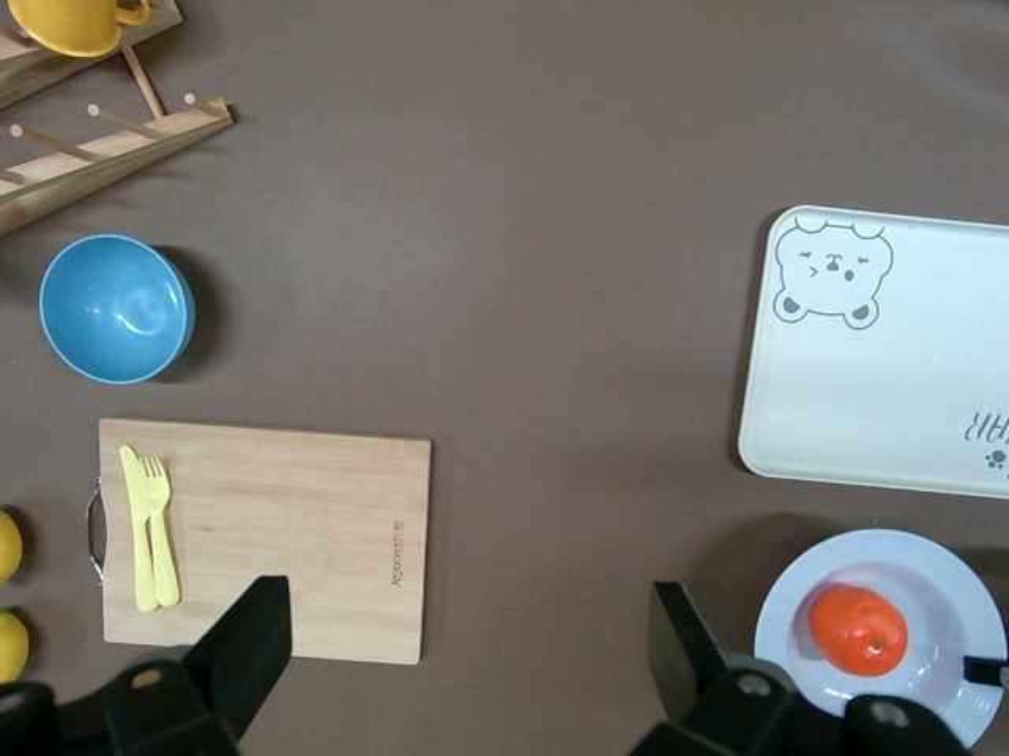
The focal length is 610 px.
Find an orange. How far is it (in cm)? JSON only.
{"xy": [860, 630], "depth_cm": 58.2}
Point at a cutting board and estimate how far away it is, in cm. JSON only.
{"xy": [323, 511], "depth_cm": 61.3}
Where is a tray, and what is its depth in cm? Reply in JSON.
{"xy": [880, 355], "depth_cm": 60.1}
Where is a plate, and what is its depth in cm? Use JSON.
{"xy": [954, 622], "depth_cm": 62.6}
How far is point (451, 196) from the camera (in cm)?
58.8
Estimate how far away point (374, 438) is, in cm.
60.4
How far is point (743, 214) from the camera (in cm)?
58.9
